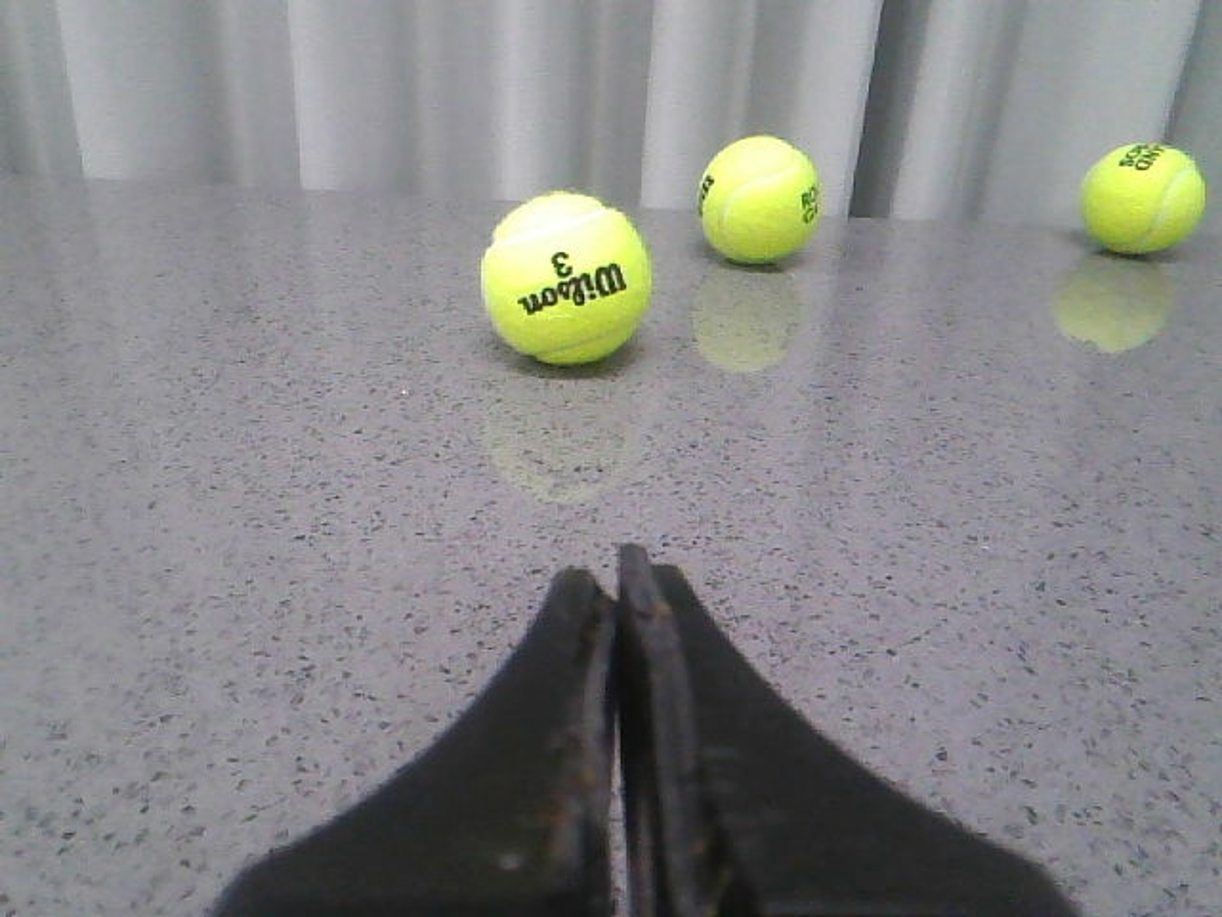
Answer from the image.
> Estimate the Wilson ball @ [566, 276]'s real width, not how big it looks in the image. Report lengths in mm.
68
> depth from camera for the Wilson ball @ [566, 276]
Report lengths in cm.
36
